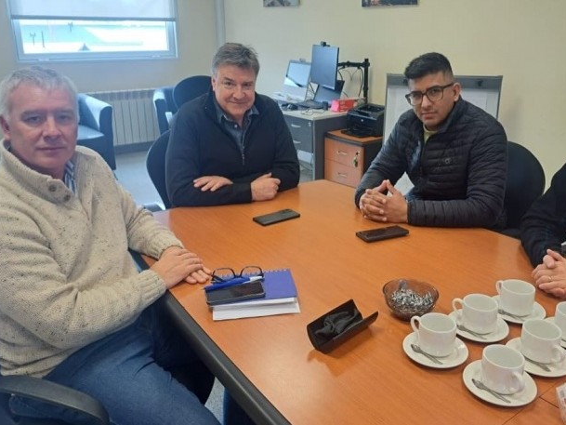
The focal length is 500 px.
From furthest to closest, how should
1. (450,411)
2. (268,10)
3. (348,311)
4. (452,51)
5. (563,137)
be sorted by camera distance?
(268,10)
(452,51)
(563,137)
(348,311)
(450,411)

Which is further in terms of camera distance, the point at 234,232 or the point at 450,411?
the point at 234,232

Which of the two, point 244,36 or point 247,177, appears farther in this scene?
point 244,36

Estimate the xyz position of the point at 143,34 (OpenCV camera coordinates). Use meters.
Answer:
(-1.63, -2.09, 6.01)

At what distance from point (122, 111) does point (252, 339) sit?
17.4ft

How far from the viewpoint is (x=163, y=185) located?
226 centimetres

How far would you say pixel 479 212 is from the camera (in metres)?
1.74

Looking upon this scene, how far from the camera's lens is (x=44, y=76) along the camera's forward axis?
134 cm

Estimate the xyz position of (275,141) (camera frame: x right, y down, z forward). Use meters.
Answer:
(-0.03, -0.32, 2.27)

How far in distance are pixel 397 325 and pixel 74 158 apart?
102cm

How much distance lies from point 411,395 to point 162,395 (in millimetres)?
616

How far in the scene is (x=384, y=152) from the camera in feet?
7.12

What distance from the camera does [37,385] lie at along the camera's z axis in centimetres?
110

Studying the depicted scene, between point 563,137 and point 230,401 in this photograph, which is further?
point 563,137

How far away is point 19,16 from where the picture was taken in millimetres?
5195

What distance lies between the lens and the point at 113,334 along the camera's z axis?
1370mm

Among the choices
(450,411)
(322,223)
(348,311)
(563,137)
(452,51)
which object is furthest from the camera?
(452,51)

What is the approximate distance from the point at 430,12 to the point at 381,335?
3262mm

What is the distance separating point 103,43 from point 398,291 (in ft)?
18.0

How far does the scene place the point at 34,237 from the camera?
1.22 meters

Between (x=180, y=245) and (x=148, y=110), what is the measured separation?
4.86 m

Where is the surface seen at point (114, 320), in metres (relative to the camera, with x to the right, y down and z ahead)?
(-0.41, 0.26, 1.26)

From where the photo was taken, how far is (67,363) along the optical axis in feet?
4.14
